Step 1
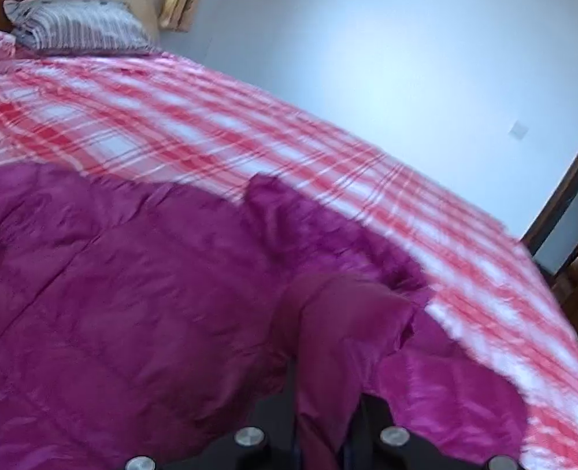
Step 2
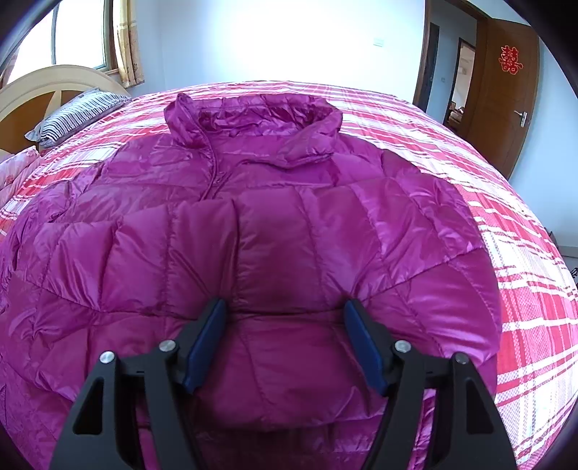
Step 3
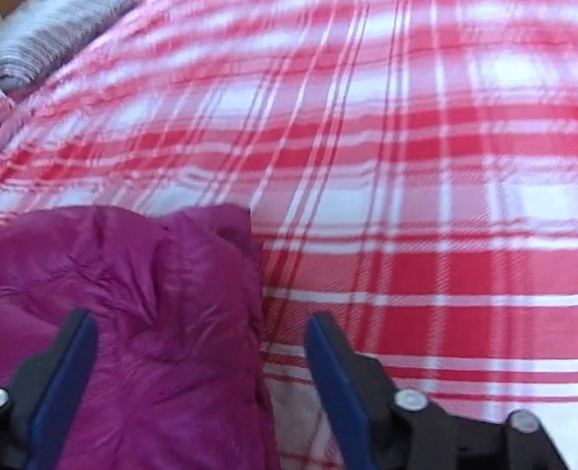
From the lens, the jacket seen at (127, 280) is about 9 in away.
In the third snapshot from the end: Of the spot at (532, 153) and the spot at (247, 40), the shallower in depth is the spot at (532, 153).
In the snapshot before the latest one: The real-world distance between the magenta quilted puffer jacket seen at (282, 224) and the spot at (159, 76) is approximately 95 in.
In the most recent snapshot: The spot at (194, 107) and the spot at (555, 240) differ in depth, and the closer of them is the spot at (555, 240).
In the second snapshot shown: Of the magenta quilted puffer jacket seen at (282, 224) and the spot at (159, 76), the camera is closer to the magenta quilted puffer jacket seen at (282, 224).
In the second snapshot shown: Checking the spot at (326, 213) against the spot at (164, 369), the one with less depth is the spot at (164, 369).
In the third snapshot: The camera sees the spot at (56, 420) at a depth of 3 in.
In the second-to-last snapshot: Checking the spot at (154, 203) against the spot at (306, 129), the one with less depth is the spot at (154, 203).
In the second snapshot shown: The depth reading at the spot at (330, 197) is 6 in.
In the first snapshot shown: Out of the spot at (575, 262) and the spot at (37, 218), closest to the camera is the spot at (37, 218).
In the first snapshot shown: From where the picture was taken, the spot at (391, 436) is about 3 in away.
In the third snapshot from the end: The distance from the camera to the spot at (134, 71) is 34 in.
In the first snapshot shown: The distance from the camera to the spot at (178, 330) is 8 in.
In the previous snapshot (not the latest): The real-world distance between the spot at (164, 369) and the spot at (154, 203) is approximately 5 in.
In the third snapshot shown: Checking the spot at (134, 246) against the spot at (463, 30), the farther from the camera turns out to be the spot at (463, 30).
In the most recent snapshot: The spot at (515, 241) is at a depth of 10 in.
